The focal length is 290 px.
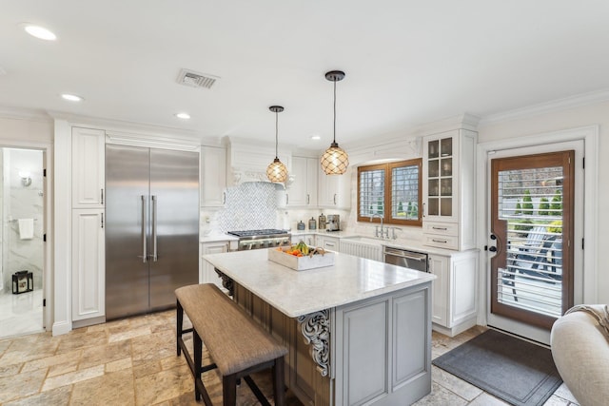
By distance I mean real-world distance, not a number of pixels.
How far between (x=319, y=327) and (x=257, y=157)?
3.45m

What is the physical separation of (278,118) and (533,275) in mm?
3297

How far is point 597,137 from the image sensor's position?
268cm

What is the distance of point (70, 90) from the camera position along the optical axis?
260 cm

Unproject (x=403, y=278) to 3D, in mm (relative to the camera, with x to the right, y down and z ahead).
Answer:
(729, 551, 2137)

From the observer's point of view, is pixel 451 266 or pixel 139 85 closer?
pixel 139 85

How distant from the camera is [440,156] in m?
3.59

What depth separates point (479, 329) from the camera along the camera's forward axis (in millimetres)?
3447

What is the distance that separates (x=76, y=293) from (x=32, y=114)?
2.07 m

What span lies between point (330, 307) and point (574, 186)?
2.85 metres

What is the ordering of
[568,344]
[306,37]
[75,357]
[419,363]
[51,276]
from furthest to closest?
[51,276]
[75,357]
[419,363]
[306,37]
[568,344]

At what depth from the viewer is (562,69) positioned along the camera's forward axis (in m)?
2.19

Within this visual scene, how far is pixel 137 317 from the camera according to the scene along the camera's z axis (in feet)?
12.4

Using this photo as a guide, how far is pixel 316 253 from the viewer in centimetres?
254

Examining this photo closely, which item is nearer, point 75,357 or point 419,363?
point 419,363

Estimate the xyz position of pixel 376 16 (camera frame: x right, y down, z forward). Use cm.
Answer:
(38, -100, 156)

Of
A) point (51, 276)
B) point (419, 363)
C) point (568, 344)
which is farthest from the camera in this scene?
point (51, 276)

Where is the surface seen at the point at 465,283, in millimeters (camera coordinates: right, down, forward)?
(1893, 949, 3420)

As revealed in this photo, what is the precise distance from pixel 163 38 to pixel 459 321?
3.87 m

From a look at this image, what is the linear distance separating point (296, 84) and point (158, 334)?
10.0 feet

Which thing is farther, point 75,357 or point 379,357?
point 75,357

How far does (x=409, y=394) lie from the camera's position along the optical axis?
7.07 feet

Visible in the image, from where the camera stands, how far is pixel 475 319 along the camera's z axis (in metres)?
3.57
